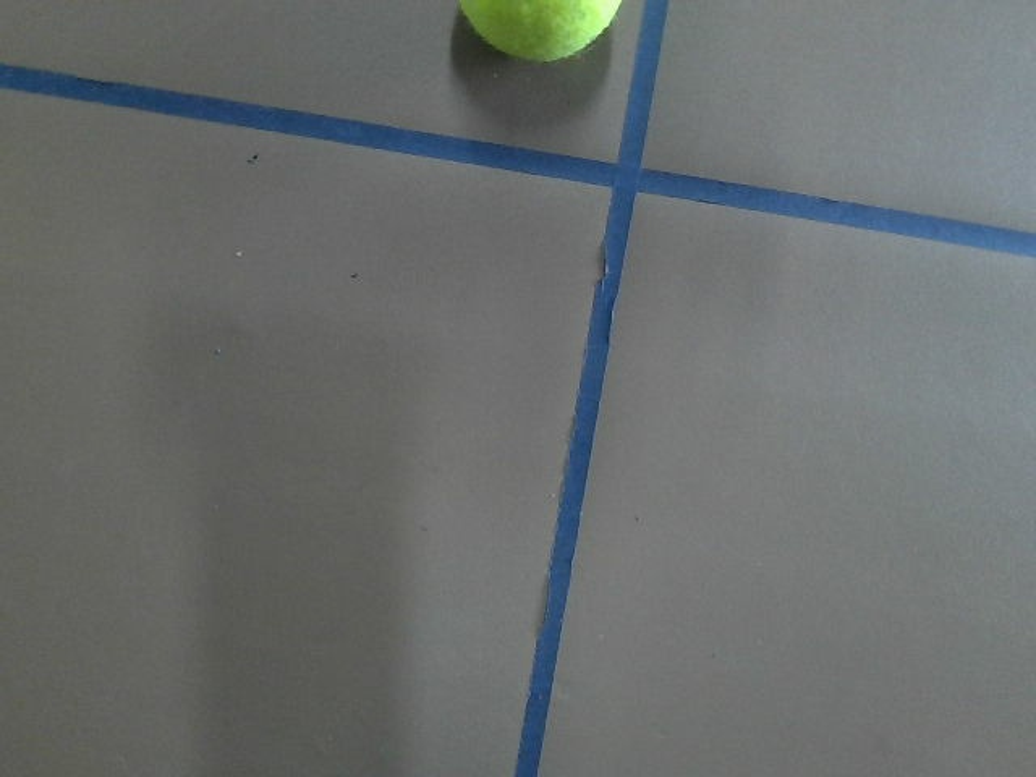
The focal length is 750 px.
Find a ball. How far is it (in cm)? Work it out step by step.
Pixel: (541, 25)
Edges: (475, 31), (604, 31)
Span in pixels = 604 − 475 = 129 px
Physical span ≈ 4.9 cm
Distance = focal length × physical span / span in pixels = 750 × 4.9 / 129 = 28.5 cm
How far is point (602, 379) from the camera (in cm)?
32.7
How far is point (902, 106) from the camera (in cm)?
32.0
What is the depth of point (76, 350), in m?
0.32
